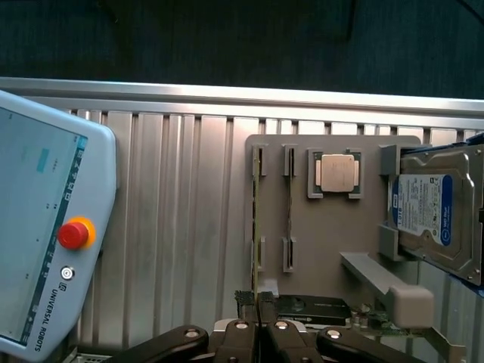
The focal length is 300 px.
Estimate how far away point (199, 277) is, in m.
0.37
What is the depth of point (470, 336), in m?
0.36
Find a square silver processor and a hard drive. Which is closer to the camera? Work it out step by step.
Square silver processor: pixel (336, 173), depth ≈ 34.3 cm
Hard drive: pixel (435, 213), depth ≈ 25.6 cm
Compare the depths: 25.6 < 34.3
Closer: hard drive
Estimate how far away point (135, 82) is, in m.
1.21
